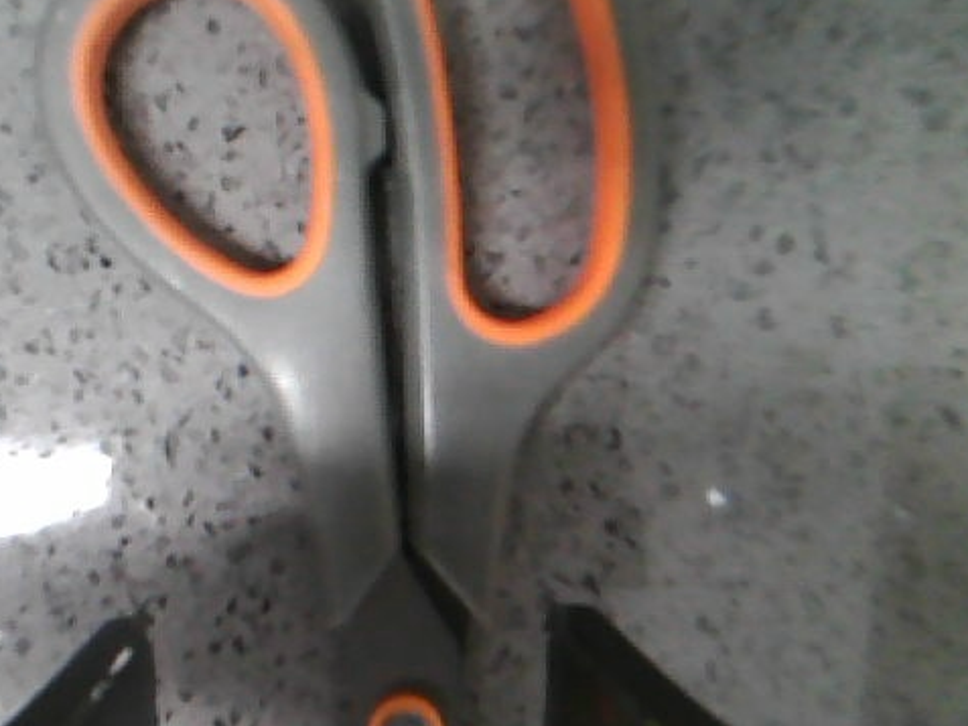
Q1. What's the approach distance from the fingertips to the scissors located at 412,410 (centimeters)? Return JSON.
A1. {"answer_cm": 2.4}

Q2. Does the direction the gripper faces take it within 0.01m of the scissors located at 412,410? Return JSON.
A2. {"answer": false}

